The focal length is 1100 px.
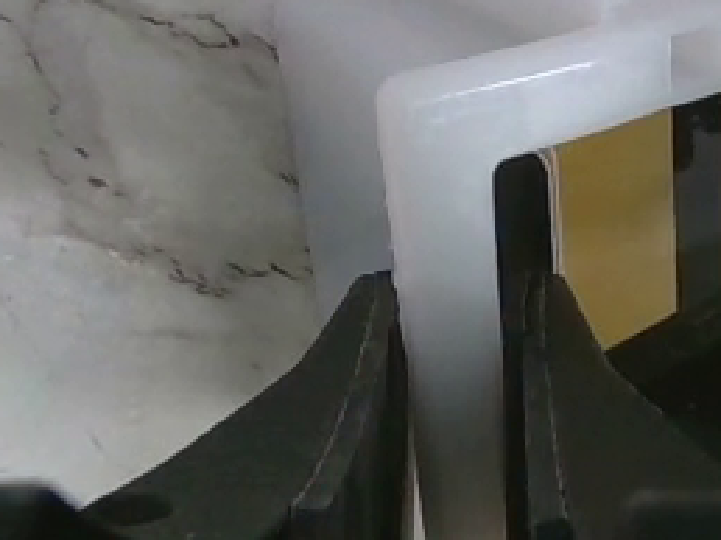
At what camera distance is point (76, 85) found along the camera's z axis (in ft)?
0.559

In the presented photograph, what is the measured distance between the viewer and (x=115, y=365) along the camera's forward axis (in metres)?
0.194

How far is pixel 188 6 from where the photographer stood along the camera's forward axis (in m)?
0.171

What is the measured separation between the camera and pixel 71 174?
17.6 centimetres

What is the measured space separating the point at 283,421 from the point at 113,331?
0.328ft

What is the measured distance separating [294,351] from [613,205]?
0.212ft

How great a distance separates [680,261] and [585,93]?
0.305 ft

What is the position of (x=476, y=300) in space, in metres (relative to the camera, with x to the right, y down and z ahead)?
(0.013, 0.003, 0.118)

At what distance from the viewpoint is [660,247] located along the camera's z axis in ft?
0.626

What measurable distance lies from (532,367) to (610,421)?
0.055 feet

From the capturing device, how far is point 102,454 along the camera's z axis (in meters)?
0.200

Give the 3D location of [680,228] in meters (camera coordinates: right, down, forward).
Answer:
(0.057, -0.007, 0.191)

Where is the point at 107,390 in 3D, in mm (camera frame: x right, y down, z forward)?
(-42, 20, 195)

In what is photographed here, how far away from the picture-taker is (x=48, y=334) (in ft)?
0.612

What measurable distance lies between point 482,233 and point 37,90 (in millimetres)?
85

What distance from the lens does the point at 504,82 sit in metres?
0.106

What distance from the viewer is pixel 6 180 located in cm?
17.3
